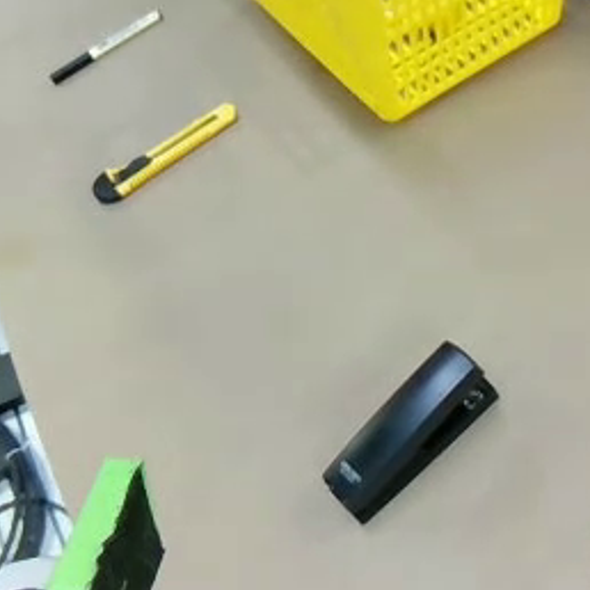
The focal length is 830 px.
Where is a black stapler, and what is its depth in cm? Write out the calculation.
Position in the image: (449, 392)
Edge pixels: (341, 500), (477, 364)
Span in pixels = √((477 − 341)² + (500 − 364)²) = 192 px
Physical span ≈ 11.3 cm
Distance = focal length × physical span / span in pixels = 830 × 11.3 / 192 = 48.8 cm
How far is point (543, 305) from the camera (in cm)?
55.0
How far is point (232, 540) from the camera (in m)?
0.49
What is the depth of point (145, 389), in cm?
57.7
